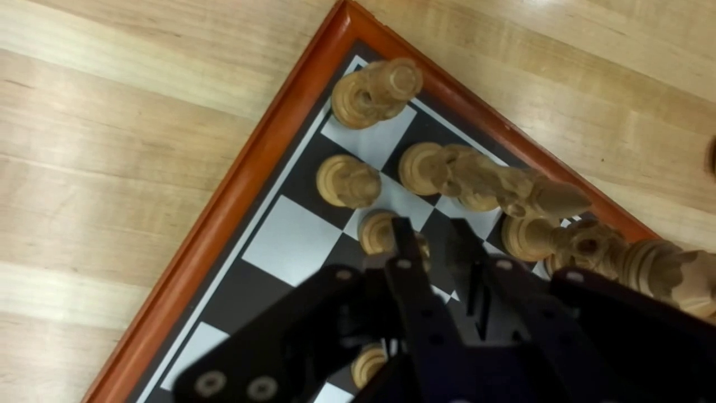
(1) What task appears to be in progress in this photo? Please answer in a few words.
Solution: Moving a chess piece
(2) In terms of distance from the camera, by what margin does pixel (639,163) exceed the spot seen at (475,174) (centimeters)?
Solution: About 11.7 centimeters.
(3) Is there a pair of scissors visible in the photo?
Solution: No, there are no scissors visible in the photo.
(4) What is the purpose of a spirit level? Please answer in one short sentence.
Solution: A spirit level shows whether a surface is perfectly horizontal or vertical.
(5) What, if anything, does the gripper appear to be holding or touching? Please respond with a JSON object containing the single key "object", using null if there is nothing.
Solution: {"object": "light wooden chess piece"}
